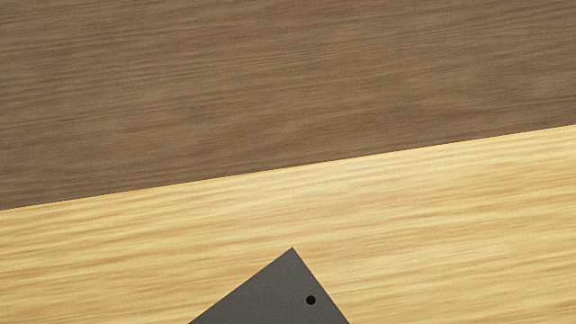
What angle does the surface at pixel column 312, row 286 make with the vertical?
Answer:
90°
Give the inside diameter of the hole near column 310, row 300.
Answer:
0.2 in
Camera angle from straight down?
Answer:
16°
